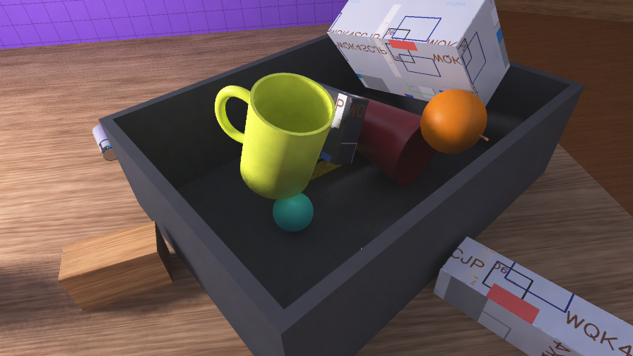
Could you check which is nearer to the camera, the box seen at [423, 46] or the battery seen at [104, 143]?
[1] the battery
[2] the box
2

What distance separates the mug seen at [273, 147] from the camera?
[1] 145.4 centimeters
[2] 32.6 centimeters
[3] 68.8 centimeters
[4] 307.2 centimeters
2

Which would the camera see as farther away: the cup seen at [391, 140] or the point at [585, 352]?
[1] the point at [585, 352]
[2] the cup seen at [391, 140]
2

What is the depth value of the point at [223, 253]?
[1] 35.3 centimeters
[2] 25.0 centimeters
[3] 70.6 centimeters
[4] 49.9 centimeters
2

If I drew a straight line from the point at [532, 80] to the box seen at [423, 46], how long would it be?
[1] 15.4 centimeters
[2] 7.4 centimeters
1

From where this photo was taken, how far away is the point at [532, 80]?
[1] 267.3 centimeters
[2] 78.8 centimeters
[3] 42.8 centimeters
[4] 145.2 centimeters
3

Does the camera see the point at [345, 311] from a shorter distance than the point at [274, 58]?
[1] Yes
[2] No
1

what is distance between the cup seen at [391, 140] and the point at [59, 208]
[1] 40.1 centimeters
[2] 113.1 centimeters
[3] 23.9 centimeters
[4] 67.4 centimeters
1

